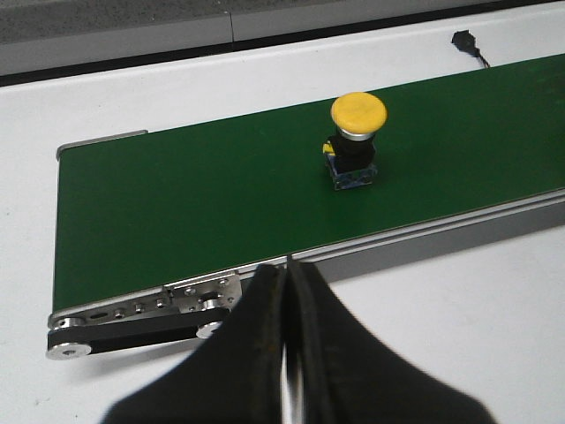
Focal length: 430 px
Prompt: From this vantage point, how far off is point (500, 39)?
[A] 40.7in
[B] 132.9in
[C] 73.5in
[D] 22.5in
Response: D

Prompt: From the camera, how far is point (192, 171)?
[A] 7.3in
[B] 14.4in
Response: B

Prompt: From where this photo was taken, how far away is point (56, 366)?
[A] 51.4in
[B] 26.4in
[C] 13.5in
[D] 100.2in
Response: C

